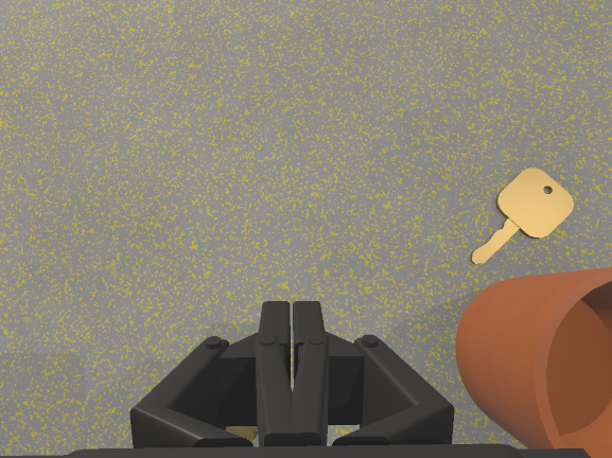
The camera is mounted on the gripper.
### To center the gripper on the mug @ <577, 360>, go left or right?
From what I can see, right.

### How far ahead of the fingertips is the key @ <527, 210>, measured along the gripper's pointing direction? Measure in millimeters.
Close to 54 mm.

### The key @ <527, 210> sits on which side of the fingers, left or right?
Should be right.

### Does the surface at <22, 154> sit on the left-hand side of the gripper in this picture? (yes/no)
yes

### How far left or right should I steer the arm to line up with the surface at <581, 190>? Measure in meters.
0.136 m to the right, more or less.

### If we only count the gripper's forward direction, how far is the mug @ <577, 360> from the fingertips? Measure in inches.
That'd be 1.0 in.

